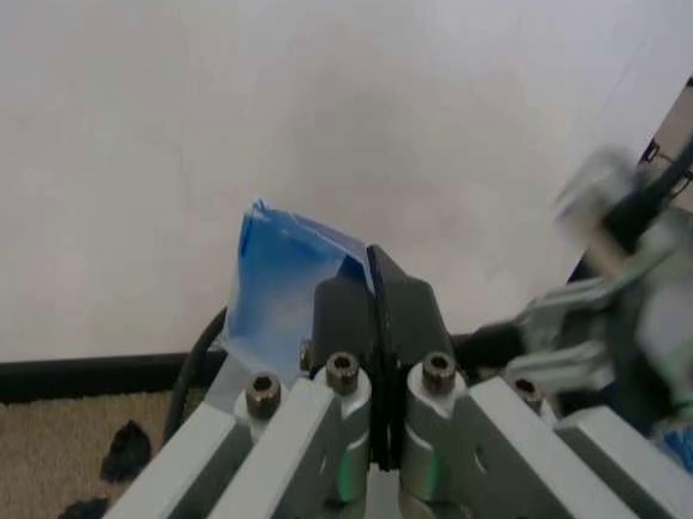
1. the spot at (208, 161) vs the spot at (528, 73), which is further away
the spot at (528, 73)
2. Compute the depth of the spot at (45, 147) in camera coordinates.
approximately 323 mm
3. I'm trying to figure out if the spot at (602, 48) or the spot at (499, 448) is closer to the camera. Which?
the spot at (499, 448)
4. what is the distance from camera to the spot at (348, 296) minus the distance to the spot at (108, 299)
approximately -298 mm
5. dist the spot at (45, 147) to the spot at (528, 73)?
approximately 477 mm
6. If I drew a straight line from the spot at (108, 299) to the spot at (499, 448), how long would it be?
approximately 450 mm
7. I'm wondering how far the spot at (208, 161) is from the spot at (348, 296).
approximately 299 mm
